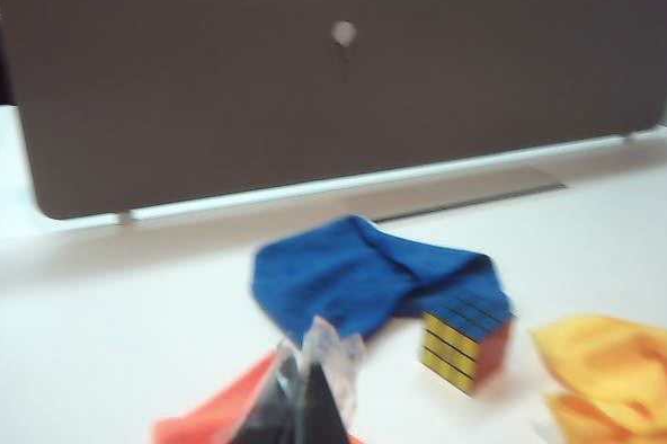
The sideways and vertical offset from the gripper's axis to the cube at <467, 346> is 0.11 m to the right and 0.26 m down.
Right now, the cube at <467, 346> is 0.37 m from the gripper tips.
